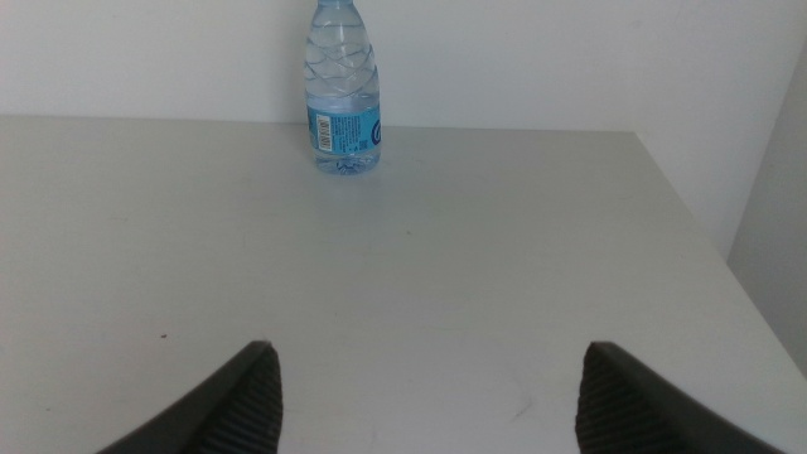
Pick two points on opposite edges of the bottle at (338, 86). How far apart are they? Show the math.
Real span ≈ 6.2 cm
Edge pixels: (306, 89), (377, 83)
Span in the image = √((377 - 306)² + (89 - 83)²) = 71 px
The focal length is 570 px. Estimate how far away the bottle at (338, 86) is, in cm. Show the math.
Distance = focal length × real span / span in the image = 570 × 6.2 / 71 = 49.8 cm
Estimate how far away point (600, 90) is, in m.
0.60
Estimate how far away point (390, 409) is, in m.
0.30
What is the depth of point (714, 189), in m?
0.66
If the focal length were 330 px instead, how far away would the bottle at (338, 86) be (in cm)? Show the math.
Distance = focal length × real span / span in the image = 330 × 6.2 / 71 = 28.8 cm
